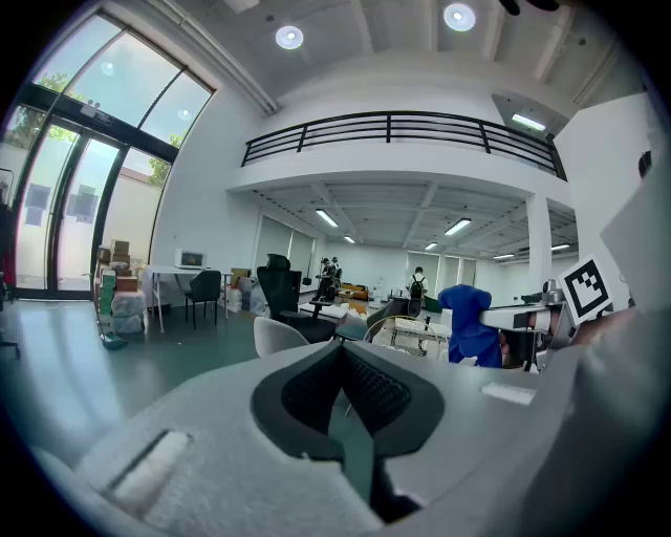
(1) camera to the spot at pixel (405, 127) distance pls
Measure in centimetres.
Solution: 180.0 centimetres.
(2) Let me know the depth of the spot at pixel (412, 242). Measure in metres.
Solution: 5.106 metres.
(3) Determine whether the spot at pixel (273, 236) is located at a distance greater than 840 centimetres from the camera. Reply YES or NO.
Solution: NO.
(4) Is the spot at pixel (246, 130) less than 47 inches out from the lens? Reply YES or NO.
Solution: NO.
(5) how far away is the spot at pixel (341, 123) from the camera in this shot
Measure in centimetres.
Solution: 213.8 centimetres.
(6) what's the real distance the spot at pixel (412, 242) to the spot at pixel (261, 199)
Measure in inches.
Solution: 188.6 inches.
